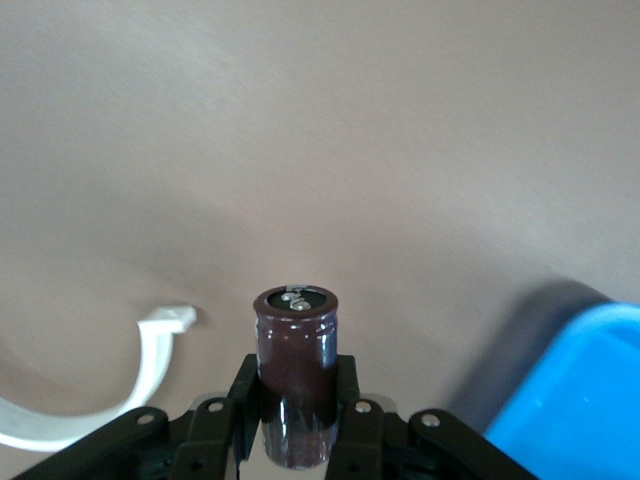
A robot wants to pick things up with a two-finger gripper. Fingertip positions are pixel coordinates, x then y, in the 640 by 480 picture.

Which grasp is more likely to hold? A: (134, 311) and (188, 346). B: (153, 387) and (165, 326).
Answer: A

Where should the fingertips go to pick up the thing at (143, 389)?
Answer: [[135, 339], [186, 365]]

